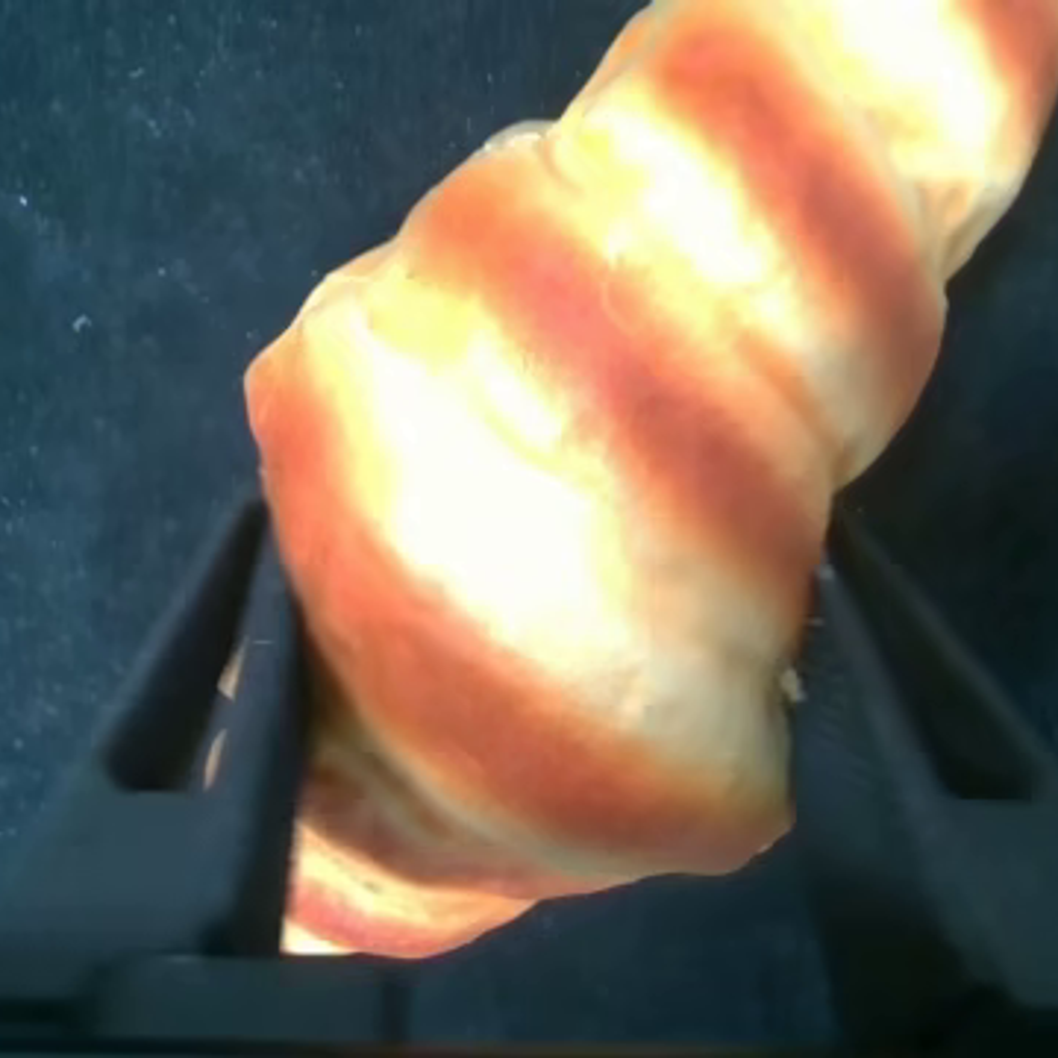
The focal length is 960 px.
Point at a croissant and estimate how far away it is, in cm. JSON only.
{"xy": [645, 442], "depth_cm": 9.7}
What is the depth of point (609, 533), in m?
0.098
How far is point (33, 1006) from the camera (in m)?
0.070
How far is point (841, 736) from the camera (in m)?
0.102
